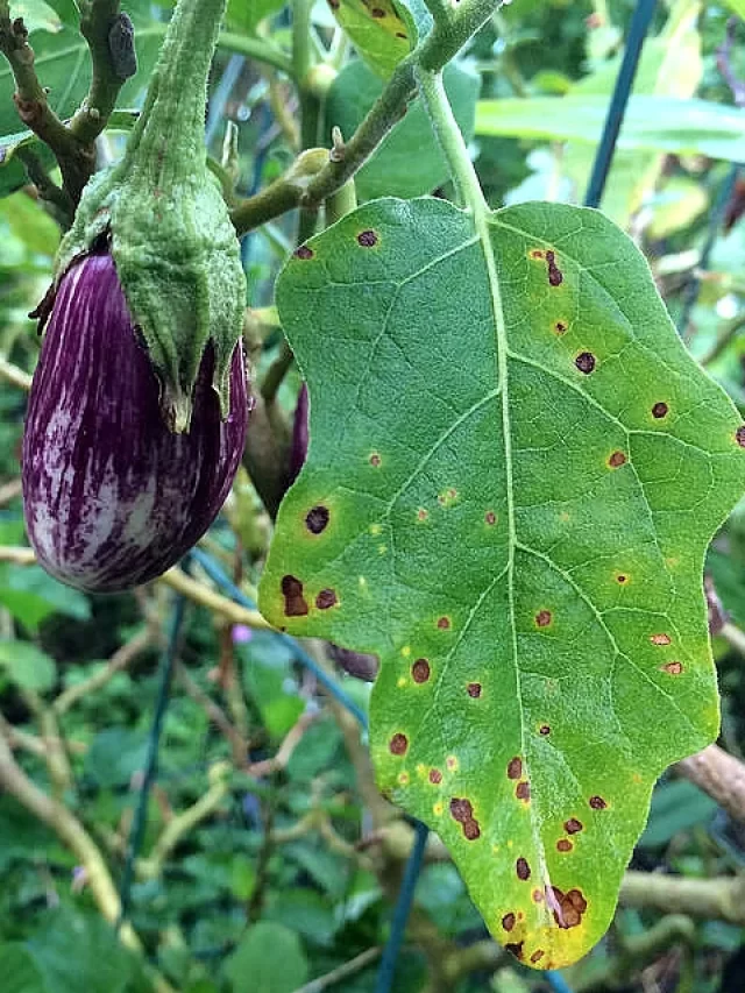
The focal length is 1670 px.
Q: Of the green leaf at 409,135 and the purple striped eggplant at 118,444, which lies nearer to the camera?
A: The purple striped eggplant
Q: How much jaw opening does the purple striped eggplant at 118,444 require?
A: 5.7 centimetres
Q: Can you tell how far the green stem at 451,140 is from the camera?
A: 44.7 centimetres
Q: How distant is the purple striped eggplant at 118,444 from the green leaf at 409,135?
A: 19.0 centimetres
